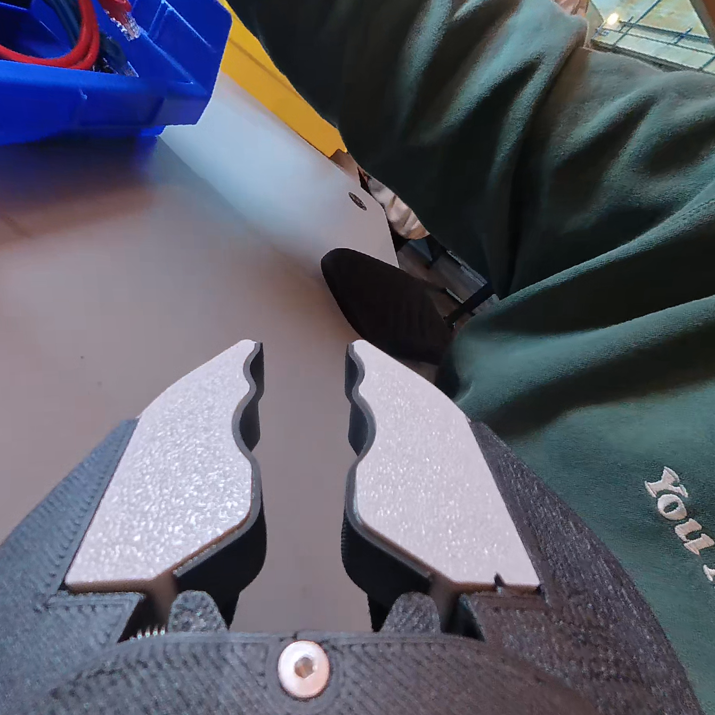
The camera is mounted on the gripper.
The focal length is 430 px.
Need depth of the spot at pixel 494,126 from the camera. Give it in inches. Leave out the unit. 11.9
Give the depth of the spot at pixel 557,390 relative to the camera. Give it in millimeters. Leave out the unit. 289
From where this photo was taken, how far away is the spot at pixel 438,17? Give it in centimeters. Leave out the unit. 27.7
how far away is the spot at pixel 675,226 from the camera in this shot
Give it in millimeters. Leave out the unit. 261
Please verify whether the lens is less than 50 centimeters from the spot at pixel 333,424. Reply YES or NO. YES.
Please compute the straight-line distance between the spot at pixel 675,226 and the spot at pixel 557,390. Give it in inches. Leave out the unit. 4.2
